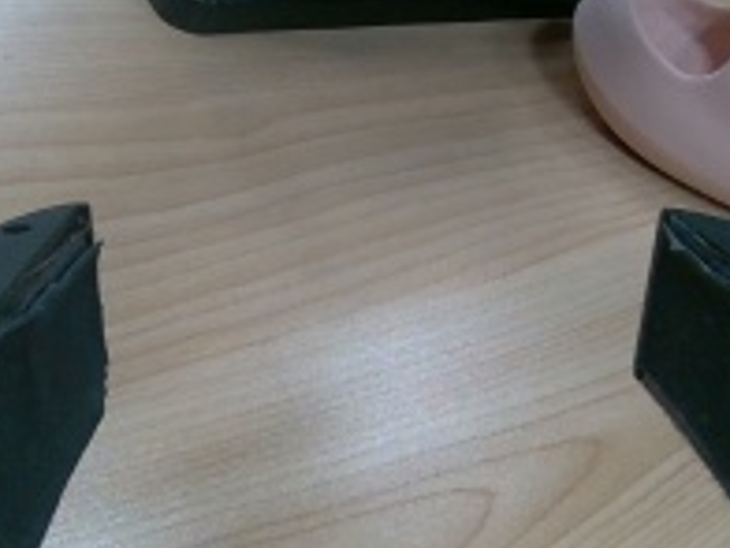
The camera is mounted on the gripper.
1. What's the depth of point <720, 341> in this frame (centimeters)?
9.7 cm
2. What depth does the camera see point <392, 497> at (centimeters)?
17.7 cm
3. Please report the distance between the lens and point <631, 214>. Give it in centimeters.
28.9 cm
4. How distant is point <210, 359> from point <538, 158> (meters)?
0.156 m
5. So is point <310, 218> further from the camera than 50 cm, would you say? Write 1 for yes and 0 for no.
0
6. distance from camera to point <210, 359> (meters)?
0.182 m
